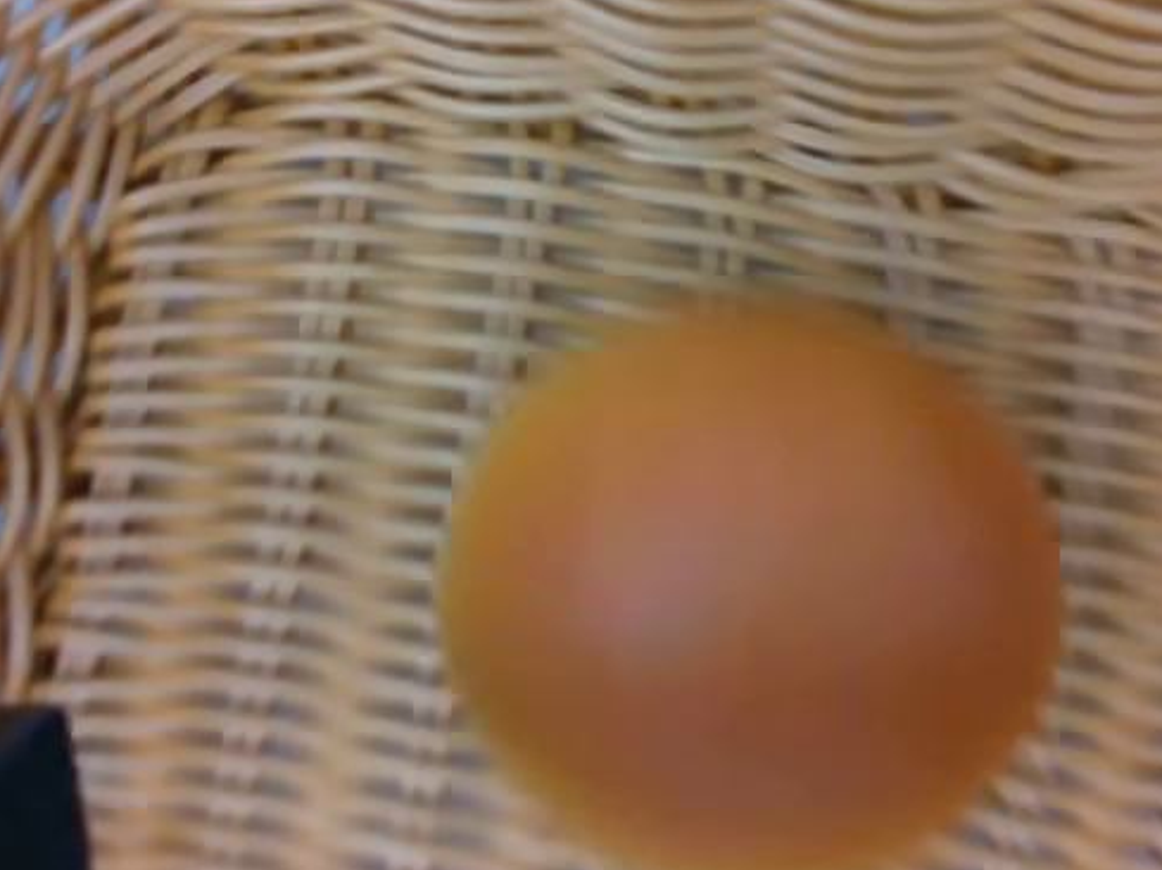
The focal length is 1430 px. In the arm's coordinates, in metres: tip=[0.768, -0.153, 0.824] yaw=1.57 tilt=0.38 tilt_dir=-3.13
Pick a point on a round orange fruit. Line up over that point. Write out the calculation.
Round orange fruit: at (754, 609)
Going straight down, the gripper lands at: (646, 688)
Error right in the picture: about 0.011 m
Error up in the picture: about 0.008 m
Picture right, in the arm's axes = (cos(yaw), sin(yaw)) = (cos(1.57), sin(1.57)) = (0.001, 1.000)
Picture up, in the arm's axes = (-sin(yaw), cos(yaw)) = (-1.000, 0.001)
Move = error right * picture right + error up * picture up = 0.011 * (0.001, 1.000) + 0.008 * (-1.000, 0.001) = (-0.008, 0.011) m
New position = tip + move = (0.768, -0.153) + (-0.008, 0.011) = (0.760, -0.142) m
Distance to move = sqrt((-0.008)^2 + 0.011^2) = 0.014 m
Already lined up (within 0.02 m)? 0.014 < 0.02, so yes
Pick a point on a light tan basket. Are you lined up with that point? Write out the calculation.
Light tan basket: at (257, 134)
Going straight down, the gripper lands at: (646, 688)
Error right in the picture: about -0.050 m
Error up in the picture: about 0.065 m
Picture right, in the arm's axes = (cos(yaw), sin(yaw)) = (cos(1.57), sin(1.57)) = (0.001, 1.000)
Picture up, in the arm's axes = (-sin(yaw), cos(yaw)) = (-1.000, 0.001)
Move = error right * picture right + error up * picture up = -0.050 * (0.001, 1.000) + 0.065 * (-1.000, 0.001) = (-0.065, -0.050) m
New position = tip + move = (0.768, -0.153) + (-0.065, -0.050) = (0.703, -0.203) m
Distance to move = sqrt((-0.065)^2 + (-0.050)^2) = 0.082 m
Lined up (within 0.02 m)? 0.082 >= 0.02, so no
